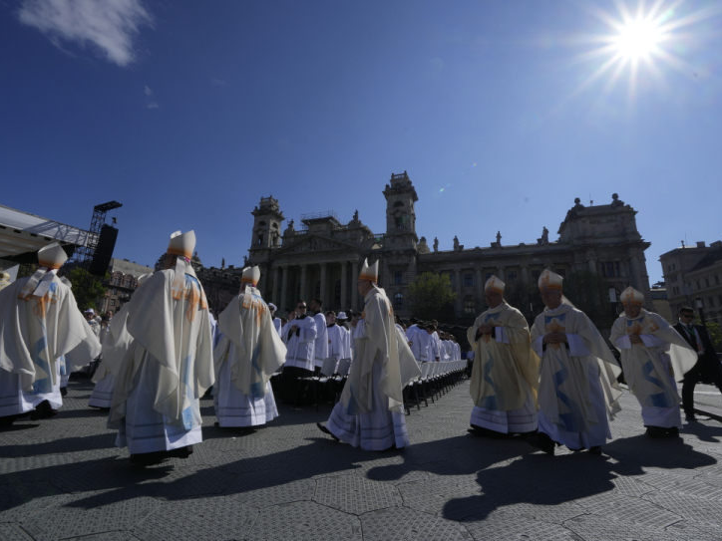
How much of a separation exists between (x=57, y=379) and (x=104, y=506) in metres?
3.81

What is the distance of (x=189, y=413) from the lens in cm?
306

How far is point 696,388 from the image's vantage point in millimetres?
13540

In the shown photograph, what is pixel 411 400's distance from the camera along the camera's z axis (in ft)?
28.3

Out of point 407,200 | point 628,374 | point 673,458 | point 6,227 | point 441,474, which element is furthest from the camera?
point 407,200

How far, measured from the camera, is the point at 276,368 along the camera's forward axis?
189 inches

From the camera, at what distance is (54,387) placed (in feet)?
15.8

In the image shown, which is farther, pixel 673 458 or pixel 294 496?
pixel 673 458

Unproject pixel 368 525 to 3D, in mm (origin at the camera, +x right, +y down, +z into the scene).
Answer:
(45, 1495, 2027)

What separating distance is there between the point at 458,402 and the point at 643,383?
422 centimetres

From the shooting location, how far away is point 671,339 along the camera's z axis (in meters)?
4.86

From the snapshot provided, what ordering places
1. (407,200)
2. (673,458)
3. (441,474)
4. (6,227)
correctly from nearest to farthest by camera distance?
(441,474), (673,458), (6,227), (407,200)

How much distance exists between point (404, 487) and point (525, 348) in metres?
2.87

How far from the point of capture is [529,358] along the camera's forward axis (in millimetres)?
4671

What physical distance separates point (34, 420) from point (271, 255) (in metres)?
49.9

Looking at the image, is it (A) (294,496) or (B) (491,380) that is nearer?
(A) (294,496)

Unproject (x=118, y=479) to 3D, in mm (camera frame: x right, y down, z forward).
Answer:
(-1868, 1614, 2691)

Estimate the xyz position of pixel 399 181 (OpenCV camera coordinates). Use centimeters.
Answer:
(570, -1308, 5103)

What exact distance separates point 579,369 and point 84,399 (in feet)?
29.5

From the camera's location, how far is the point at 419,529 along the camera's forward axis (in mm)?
1996

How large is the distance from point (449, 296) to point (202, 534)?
3860cm

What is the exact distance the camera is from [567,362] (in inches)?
158
